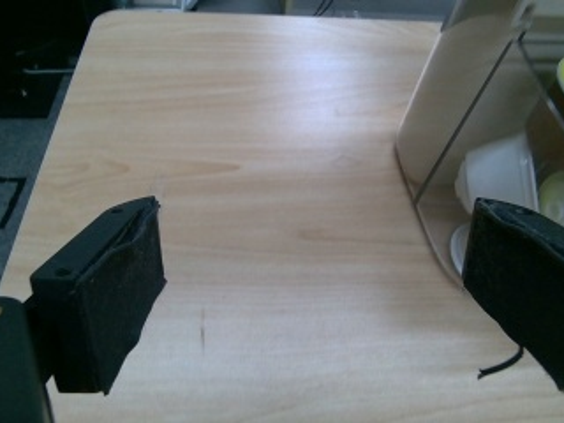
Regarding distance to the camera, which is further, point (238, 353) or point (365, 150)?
point (365, 150)

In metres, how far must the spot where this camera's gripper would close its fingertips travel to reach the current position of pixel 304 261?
0.114

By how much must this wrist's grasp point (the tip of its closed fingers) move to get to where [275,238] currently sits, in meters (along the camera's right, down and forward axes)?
(-0.012, 0.014, 0.118)

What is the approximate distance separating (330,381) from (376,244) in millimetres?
85

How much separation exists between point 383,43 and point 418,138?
163mm

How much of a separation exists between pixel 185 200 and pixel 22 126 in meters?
1.189

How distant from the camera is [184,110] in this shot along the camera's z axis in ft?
0.935

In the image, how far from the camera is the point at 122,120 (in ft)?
0.899

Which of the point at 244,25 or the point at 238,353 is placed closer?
the point at 238,353

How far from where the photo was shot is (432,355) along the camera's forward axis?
20.0 cm

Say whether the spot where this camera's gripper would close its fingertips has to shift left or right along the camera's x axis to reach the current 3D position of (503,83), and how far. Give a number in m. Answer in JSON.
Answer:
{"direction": "right", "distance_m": 0.092}

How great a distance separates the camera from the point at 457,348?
0.203 metres

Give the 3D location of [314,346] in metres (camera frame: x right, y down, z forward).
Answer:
(0.017, 0.069, 0.196)

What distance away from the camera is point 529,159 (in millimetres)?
176

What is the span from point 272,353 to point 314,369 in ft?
0.073

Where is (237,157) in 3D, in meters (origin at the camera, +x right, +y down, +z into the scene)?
(-0.031, -0.037, 0.263)

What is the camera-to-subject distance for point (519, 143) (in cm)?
17.9

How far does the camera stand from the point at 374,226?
0.792ft

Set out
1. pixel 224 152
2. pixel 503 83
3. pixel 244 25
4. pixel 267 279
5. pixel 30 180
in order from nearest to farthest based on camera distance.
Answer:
1. pixel 503 83
2. pixel 267 279
3. pixel 224 152
4. pixel 244 25
5. pixel 30 180

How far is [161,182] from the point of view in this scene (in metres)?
0.245

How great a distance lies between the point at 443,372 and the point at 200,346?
0.124 m

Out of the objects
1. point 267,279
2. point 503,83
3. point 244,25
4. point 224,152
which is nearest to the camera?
point 503,83

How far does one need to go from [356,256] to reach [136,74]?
224 mm

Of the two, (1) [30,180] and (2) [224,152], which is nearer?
(2) [224,152]

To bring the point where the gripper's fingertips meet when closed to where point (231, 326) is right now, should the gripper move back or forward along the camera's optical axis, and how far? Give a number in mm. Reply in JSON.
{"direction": "forward", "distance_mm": 86}

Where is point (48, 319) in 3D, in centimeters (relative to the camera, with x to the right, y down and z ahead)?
(-4.0, 1.9, 6.5)

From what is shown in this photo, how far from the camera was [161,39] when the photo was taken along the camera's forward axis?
0.335 m
